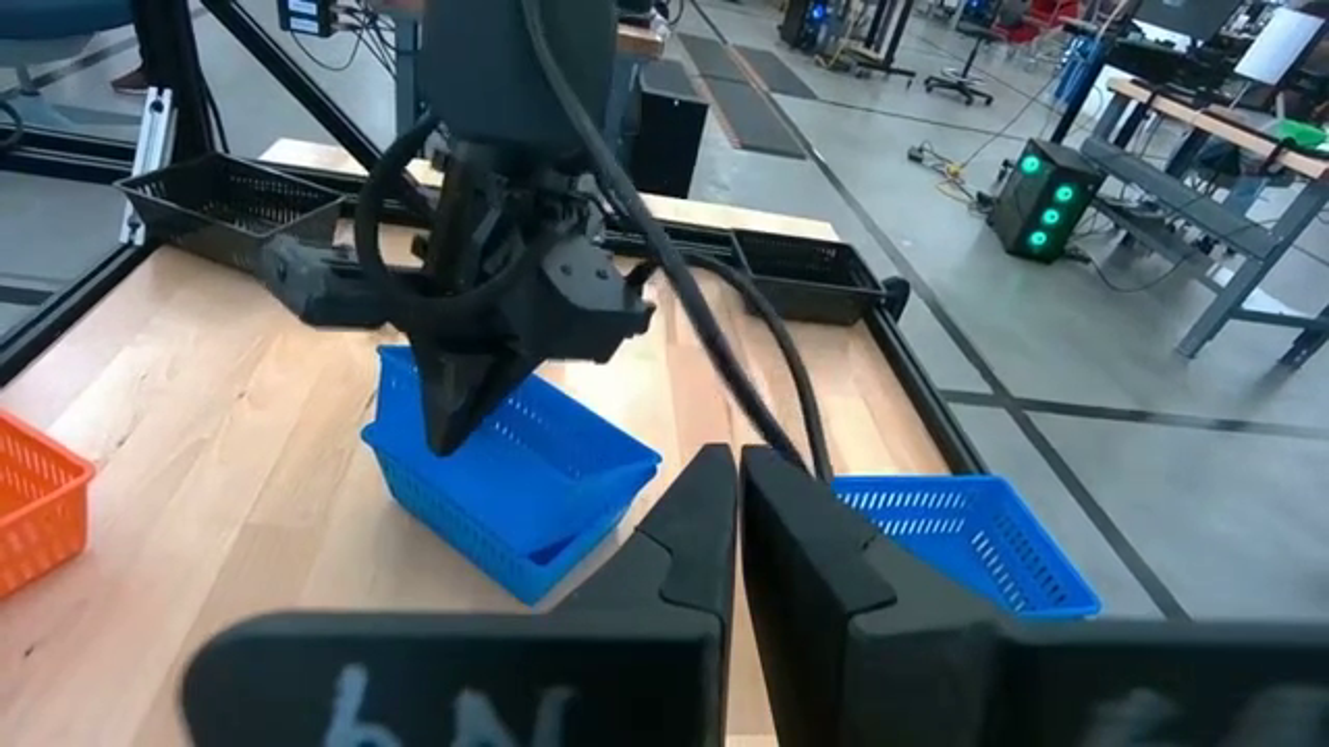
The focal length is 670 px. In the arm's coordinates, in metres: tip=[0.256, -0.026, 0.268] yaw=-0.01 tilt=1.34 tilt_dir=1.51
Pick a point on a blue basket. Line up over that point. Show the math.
Blue basket: at (958, 519)
Where the gripper would land: below the picture
Offset right in the picture ≈ 0.261 m
Offset up in the picture ≈ 0.270 m
Picture right, in the arm's axes = (cos(yaw), sin(yaw)) = (cos(-0.01), sin(-0.01)) = (1.000, -0.010)
Picture up, in the arm's axes = (-sin(yaw), cos(yaw)) = (0.010, 1.000)
Move = offset right · picture right + offset up · picture up = 0.261 · (1.000, -0.010) + 0.270 · (0.010, 1.000) = (0.264, 0.267) m
New position = tip + move = (0.256, -0.026) + (0.264, 0.267) = (0.520, 0.241) m
Length of the move = √(0.264² + 0.267²) = 0.375 m
Lined up already (within 0.02 m)? 0.375 ≥ 0.02, so no
